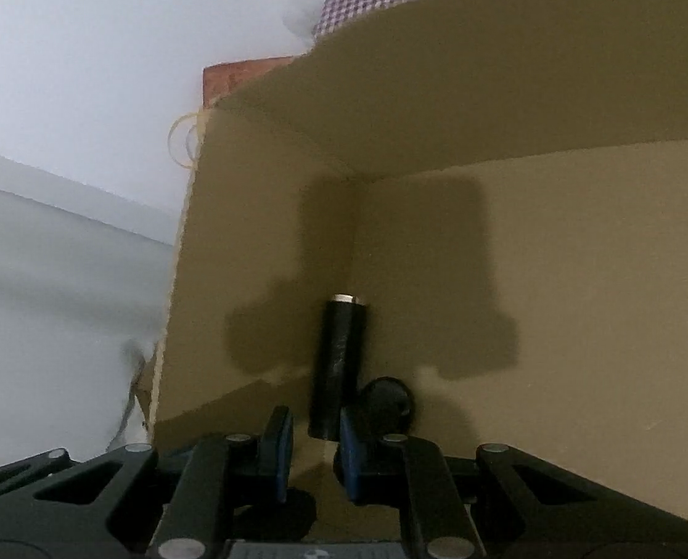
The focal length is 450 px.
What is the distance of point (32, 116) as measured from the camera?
21.23 inches

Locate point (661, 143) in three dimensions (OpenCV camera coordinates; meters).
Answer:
(0.137, -0.060, 0.157)

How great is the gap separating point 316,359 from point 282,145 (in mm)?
103

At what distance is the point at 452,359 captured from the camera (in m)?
0.200

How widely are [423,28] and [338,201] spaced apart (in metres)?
0.113

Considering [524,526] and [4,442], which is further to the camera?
[4,442]

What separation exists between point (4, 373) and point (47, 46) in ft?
2.236

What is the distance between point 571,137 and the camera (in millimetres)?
176

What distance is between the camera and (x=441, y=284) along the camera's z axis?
0.212 m

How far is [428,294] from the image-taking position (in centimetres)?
21.6

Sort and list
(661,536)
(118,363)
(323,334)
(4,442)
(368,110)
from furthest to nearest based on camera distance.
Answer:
1. (118,363)
2. (4,442)
3. (323,334)
4. (368,110)
5. (661,536)

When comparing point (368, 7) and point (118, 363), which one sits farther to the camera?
point (118, 363)

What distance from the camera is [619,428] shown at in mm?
147

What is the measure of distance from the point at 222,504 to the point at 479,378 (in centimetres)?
14.7

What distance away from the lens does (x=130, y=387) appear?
3.378 ft

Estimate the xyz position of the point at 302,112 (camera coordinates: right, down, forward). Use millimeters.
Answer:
(-18, -75, 195)

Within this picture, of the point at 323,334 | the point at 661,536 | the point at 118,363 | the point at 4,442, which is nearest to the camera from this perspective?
the point at 661,536

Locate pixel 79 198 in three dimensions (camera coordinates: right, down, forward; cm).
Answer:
(-45.9, -14.8, 70.0)

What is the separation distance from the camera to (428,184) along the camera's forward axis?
231mm

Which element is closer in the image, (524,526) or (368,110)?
(524,526)

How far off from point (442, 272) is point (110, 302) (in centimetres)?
96.3

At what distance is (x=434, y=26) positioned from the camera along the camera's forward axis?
0.135m

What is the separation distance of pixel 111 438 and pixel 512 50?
1164 mm
